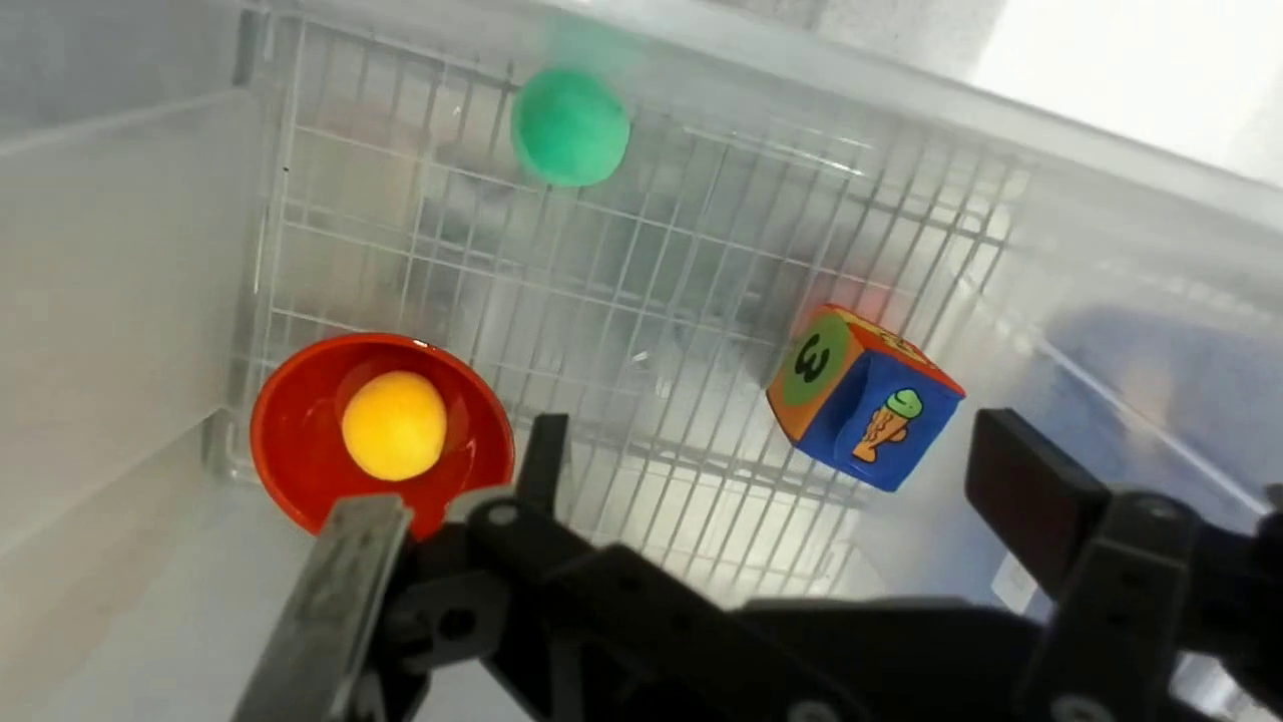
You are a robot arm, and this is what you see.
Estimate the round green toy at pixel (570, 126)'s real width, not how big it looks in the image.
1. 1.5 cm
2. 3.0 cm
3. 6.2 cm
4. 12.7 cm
3. 6.2 cm

